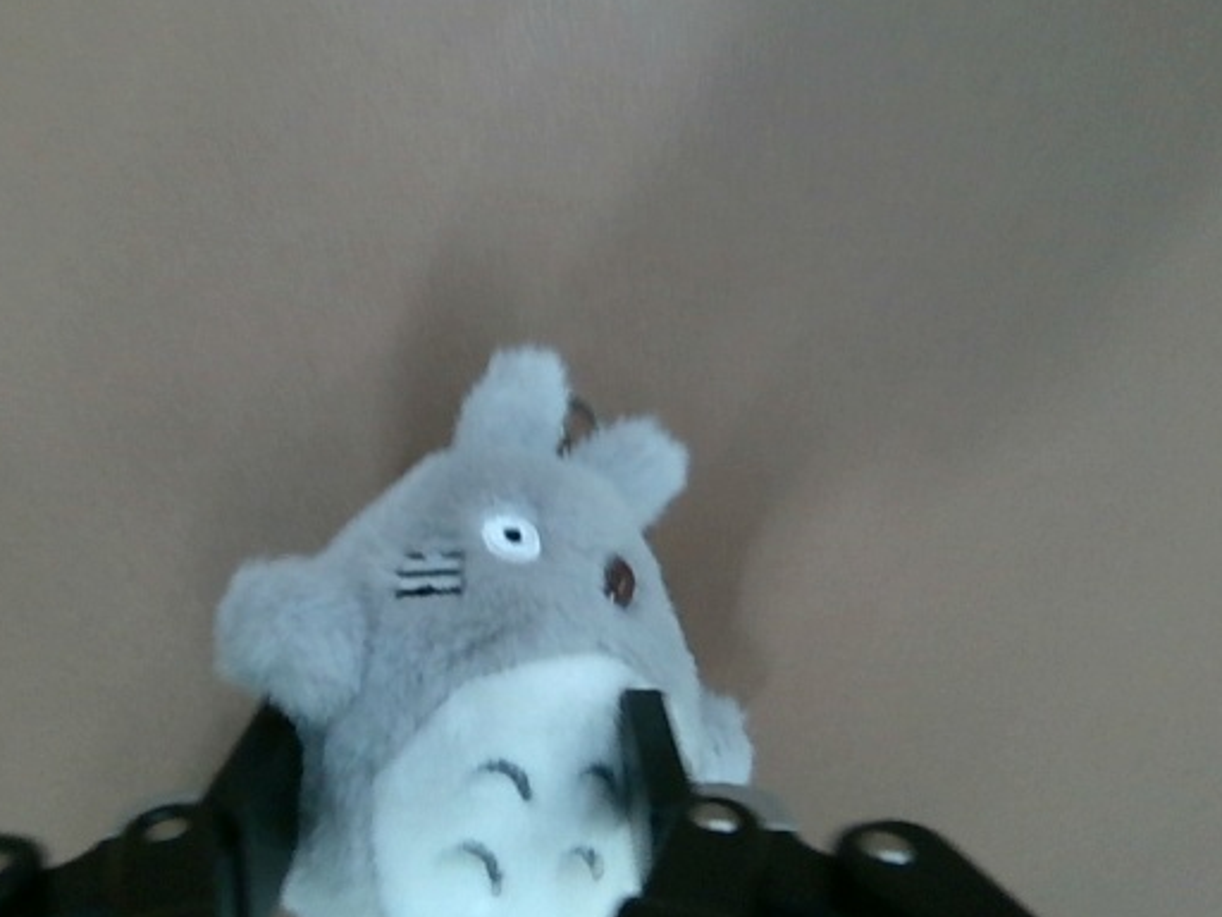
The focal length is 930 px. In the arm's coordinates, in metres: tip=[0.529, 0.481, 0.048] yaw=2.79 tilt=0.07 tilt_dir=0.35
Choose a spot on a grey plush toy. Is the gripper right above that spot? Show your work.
Grey plush toy: pixel (483, 741)
Spot straight below the gripper: (462, 731)
Gap right in the image ≈ 0.007 m
Gap up in the image ≈ 0.015 m
Image right, in the arm's axes = (cos(yaw), sin(yaw)) = (cos(2.79), sin(2.79)) = (-0.939, 0.344)
Image up, in the arm's axes = (-sin(yaw), cos(yaw)) = (-0.344, -0.939)
Move = gap right × image right + gap up × image up = 0.007 × (-0.939, 0.344) + 0.015 × (-0.344, -0.939) = (-0.012, -0.012) m
Target = tip + move = (0.529, 0.481) + (-0.012, -0.012) = (0.517, 0.469) m
Length of the move = √((-0.012)² + (-0.012)²) = 0.017 m
Lined up (within 0.02 m)? 0.017 < 0.02, so yes
